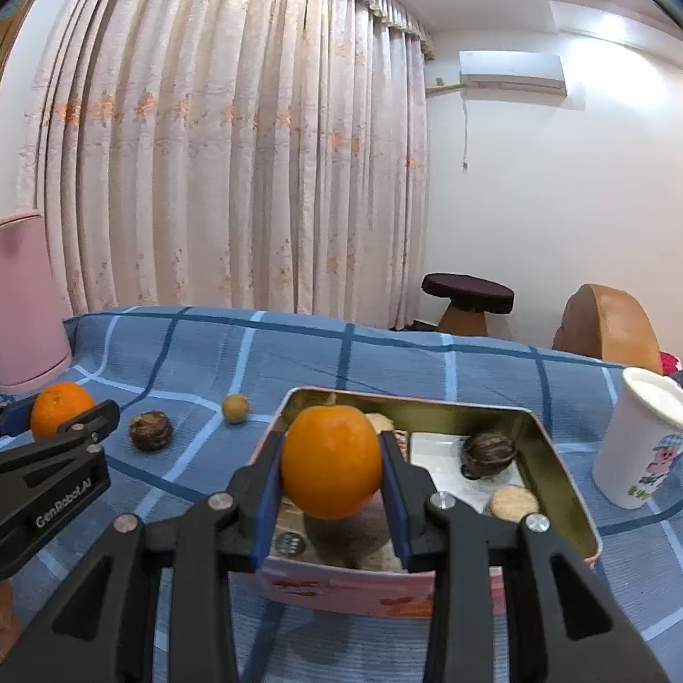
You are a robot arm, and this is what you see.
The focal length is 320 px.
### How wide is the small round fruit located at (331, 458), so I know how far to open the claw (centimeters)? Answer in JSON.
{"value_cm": 3.3}

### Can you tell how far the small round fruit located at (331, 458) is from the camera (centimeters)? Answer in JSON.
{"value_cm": 9.5}

